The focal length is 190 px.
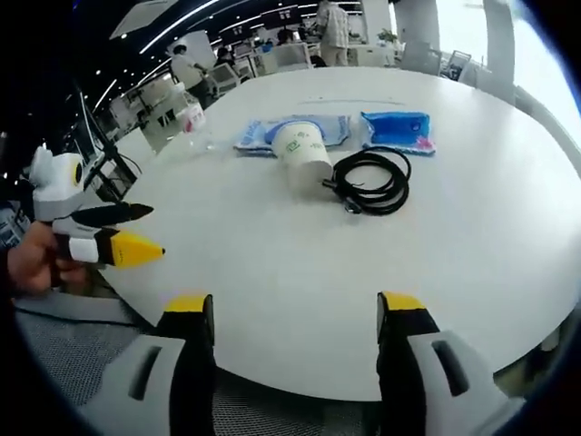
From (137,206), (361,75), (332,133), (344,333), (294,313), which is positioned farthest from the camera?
(361,75)

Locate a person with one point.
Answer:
[331, 28]

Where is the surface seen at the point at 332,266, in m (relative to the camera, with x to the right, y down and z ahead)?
(0.037, 0.049, 0.176)

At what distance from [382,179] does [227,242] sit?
21.2 centimetres

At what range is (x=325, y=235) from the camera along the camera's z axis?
199 millimetres

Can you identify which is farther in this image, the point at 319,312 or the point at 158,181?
the point at 158,181

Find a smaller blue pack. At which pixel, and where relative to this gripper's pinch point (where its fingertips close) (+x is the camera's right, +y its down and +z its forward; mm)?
[397,130], offset (161, -196, 136)

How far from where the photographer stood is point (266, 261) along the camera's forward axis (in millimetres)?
194

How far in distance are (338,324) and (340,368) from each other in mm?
41

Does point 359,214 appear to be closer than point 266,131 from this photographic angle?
Yes

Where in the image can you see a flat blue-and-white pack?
(272,132)

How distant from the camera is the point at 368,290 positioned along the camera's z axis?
0.505 feet

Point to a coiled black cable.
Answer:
(372, 185)

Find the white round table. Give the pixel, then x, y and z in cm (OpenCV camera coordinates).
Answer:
[300, 264], at (0.6, 4.9, 18.5)

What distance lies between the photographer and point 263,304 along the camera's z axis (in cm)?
16.5

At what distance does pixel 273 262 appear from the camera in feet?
0.628

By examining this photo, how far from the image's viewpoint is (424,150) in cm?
24.3

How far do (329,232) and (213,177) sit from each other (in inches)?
8.91

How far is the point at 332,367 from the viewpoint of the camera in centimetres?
11.8

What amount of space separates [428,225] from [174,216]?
359 mm

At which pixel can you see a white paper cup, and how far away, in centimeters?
(300,154), 21.1 centimeters

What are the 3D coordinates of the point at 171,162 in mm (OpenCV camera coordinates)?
(-322, -139, 417)

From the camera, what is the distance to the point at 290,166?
220 millimetres
